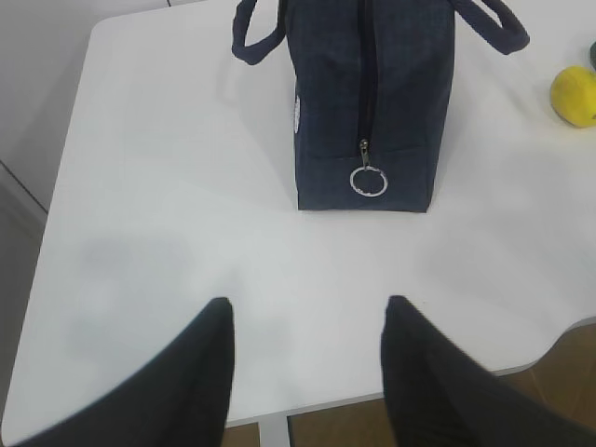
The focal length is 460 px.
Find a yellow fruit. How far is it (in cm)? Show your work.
Pixel: (574, 86)
Endpoints: (573, 66), (573, 124)
Apparent span = 124 - 66 = 58 px
Actual span ~ 5.2 cm
Depth = focal length * actual span / apparent span = 460 * 5.2 / 58 = 41.2 cm
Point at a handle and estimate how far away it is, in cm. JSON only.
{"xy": [507, 37], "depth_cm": 32.0}
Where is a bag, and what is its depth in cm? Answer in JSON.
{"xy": [373, 60], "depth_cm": 29.4}
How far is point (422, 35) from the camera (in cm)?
29.3
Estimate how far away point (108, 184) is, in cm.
47.0
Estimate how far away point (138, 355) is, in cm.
36.2
